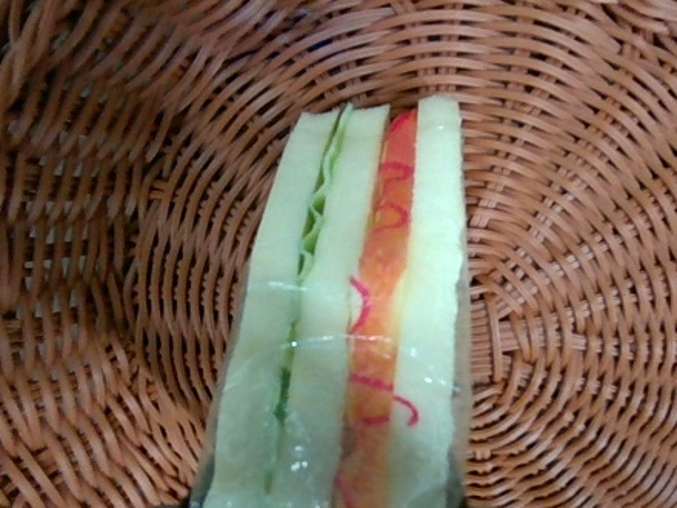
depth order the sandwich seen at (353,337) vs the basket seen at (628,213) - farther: The basket
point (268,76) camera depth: 190 mm
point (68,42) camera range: 157 mm
